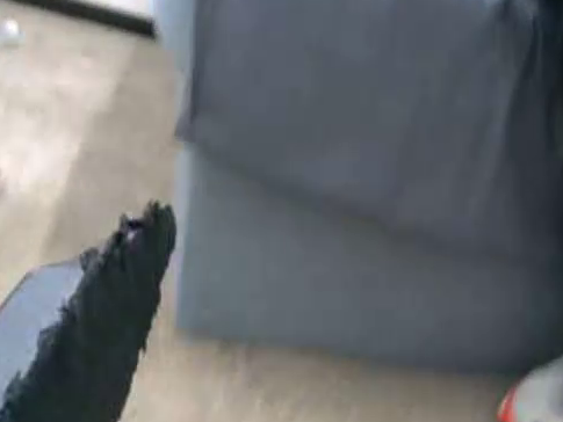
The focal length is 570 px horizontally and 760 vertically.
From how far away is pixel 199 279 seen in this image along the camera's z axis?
0.535 metres

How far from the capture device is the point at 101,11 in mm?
1876

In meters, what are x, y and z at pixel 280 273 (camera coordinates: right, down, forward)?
(0.001, 0.043, 0.529)

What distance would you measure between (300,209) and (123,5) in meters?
1.547

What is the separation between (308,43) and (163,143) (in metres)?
0.650

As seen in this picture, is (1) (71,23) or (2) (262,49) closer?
(2) (262,49)

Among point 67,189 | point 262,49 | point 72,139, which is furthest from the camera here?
point 72,139

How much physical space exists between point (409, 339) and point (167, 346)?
0.232 meters

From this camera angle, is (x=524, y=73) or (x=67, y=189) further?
(x=67, y=189)

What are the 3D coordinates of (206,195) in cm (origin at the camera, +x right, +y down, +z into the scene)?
(-6.2, -1.0, 50.1)

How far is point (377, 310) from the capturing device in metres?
0.545

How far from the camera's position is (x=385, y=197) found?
1.583 ft

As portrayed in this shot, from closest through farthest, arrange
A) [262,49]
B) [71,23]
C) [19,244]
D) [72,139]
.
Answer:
[262,49] → [19,244] → [72,139] → [71,23]

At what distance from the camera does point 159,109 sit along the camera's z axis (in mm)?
1238

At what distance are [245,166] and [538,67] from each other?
10.40 inches

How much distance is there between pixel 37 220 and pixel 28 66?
0.647 metres

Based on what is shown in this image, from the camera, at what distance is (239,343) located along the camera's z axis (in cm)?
56.2

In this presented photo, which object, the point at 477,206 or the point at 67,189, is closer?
the point at 477,206

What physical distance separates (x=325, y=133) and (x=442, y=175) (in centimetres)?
11.0

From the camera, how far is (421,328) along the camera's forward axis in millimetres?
554

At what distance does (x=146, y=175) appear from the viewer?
90.4cm

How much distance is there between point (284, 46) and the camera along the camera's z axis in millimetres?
441

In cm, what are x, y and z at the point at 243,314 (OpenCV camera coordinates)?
(-3.4, 7.4, 54.8)
